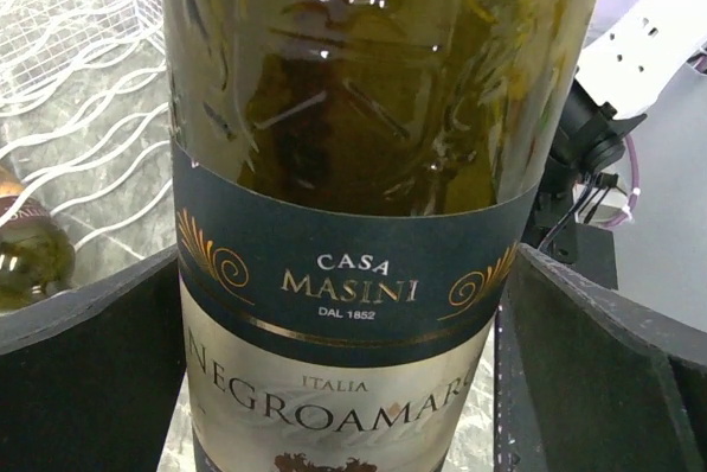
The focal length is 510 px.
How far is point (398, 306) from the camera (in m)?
0.083
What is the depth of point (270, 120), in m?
0.071
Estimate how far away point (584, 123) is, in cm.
42.4
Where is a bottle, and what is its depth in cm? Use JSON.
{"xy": [377, 21], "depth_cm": 6.3}
